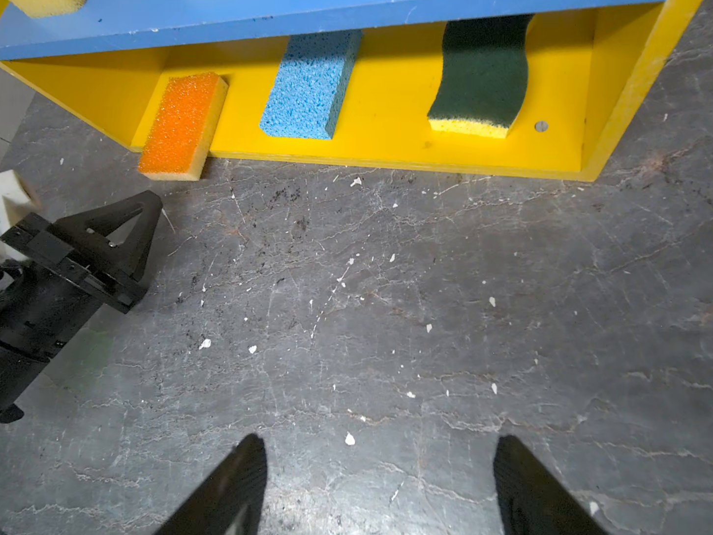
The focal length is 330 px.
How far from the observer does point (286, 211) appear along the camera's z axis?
0.328 metres

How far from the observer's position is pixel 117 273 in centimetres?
30.5

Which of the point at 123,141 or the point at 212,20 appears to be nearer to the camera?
the point at 212,20

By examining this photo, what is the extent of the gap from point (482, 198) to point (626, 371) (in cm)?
14.7

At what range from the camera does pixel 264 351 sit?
0.971 feet

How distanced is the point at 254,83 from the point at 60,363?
35.1 cm

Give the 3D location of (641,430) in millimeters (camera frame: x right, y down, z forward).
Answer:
(173, 92, 190)

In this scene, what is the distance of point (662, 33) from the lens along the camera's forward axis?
13.2 centimetres

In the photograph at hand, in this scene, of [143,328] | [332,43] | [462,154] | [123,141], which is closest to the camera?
[462,154]

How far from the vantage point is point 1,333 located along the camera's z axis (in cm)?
26.7

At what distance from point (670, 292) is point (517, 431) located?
0.430ft

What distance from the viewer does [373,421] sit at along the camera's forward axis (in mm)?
248

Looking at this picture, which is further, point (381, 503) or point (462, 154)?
point (462, 154)

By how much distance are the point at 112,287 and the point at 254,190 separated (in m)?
0.149

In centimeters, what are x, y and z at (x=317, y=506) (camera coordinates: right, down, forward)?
(-2.7, 16.2, 24.7)

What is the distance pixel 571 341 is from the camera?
215mm

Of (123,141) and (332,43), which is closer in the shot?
(332,43)

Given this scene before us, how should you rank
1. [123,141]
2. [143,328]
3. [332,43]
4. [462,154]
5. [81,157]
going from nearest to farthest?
[462,154] → [332,43] → [143,328] → [123,141] → [81,157]

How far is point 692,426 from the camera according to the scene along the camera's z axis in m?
0.182

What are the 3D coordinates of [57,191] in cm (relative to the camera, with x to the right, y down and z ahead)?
(-39.8, -9.7, 47.3)

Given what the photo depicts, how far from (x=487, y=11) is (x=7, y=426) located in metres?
0.557

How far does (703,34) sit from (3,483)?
2.401ft

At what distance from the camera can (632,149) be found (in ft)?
0.757
